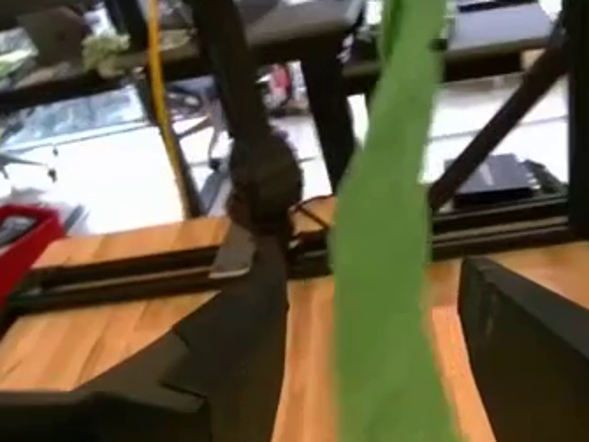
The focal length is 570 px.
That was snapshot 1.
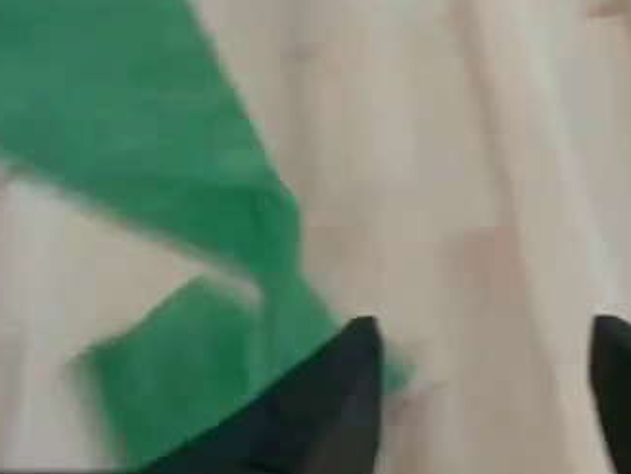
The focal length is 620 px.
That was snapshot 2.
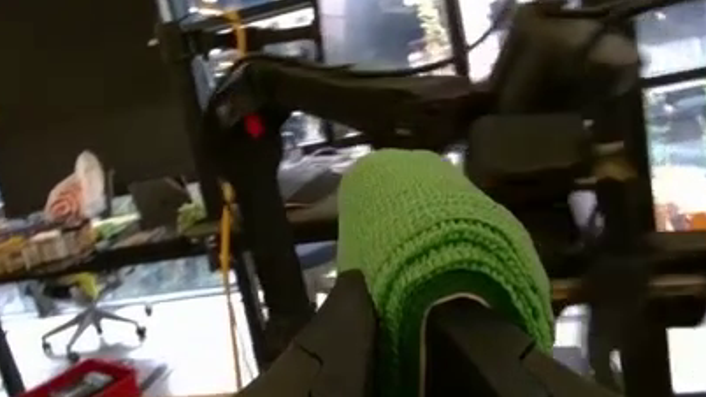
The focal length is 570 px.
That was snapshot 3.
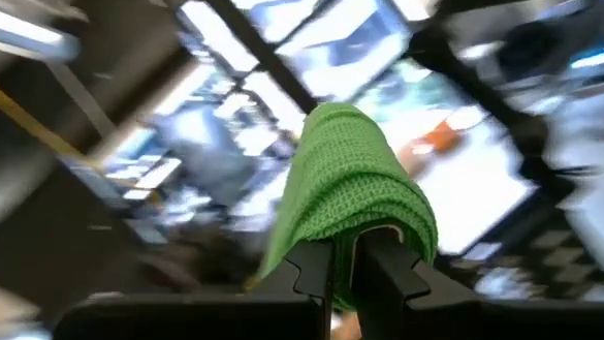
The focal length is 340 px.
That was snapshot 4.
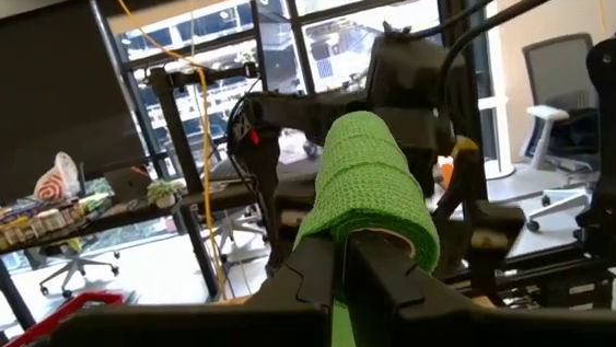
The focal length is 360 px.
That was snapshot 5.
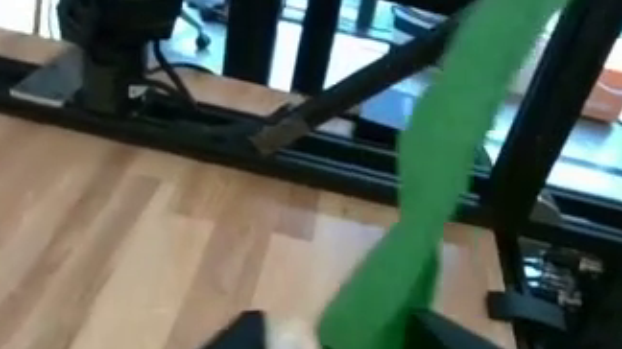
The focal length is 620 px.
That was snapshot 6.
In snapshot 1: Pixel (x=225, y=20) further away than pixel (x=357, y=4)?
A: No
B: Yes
A: No
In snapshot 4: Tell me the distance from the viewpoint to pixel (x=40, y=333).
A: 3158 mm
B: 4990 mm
A: 3158 mm
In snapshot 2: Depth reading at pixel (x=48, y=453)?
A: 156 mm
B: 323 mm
B: 323 mm
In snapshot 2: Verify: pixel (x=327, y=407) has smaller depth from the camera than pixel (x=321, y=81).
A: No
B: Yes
B: Yes
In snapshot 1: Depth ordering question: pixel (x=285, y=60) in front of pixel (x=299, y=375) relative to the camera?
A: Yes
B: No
B: No
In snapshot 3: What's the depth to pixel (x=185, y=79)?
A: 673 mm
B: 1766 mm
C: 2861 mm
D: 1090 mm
D: 1090 mm
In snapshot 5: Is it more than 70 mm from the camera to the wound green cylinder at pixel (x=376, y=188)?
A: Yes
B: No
A: Yes
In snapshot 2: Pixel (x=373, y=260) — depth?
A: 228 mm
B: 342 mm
B: 342 mm
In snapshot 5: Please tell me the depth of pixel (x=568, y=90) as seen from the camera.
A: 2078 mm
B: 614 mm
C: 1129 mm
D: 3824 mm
A: 2078 mm
